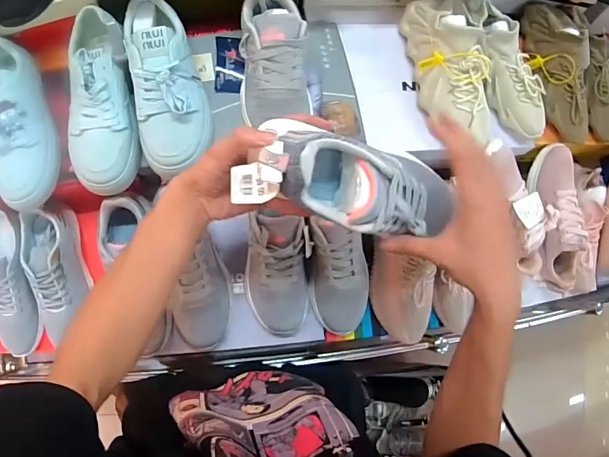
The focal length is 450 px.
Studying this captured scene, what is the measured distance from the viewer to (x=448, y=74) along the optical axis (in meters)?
0.577

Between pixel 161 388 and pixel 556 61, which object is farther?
pixel 556 61

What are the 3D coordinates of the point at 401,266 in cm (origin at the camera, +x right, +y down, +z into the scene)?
(14.6, 5.4, 65.6)

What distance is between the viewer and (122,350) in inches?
15.39

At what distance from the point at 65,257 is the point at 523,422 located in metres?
1.697

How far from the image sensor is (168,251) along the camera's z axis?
423 millimetres

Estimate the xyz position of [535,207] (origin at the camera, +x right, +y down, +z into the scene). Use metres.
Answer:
(0.355, -0.036, 0.613)

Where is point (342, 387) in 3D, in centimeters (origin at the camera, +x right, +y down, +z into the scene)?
(5.6, 20.6, 56.6)

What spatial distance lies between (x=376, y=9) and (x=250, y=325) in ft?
1.779

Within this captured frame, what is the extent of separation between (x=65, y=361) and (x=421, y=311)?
19.44 inches

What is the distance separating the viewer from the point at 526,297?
0.756 meters

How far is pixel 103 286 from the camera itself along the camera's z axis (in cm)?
38.4

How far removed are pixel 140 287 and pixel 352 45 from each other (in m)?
0.465

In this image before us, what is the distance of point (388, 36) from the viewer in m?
0.644

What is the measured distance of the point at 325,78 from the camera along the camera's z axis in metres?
0.609

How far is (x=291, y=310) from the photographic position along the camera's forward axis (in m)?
0.635

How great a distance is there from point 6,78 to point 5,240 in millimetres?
239

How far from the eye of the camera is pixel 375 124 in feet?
2.004

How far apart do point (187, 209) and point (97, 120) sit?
191 millimetres
